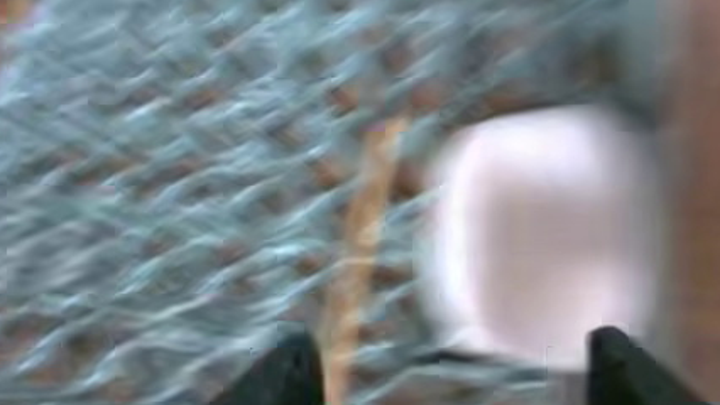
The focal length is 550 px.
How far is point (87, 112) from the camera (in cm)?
41.2
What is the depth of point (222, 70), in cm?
39.7
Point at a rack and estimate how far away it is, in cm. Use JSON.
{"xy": [152, 115], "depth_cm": 39.7}
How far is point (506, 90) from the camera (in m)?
0.34
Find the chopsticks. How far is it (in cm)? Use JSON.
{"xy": [350, 267], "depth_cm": 32.5}
